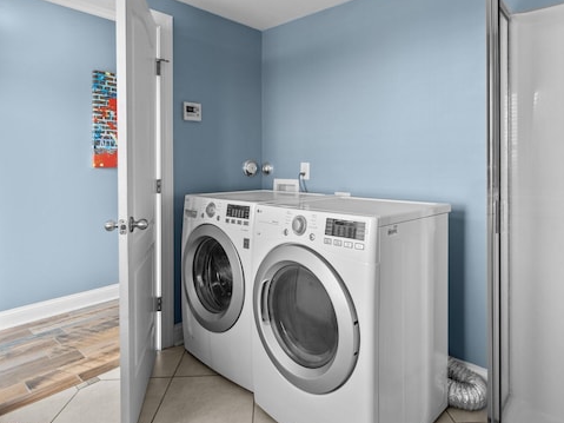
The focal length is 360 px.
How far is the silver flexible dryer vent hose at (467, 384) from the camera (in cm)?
166.3
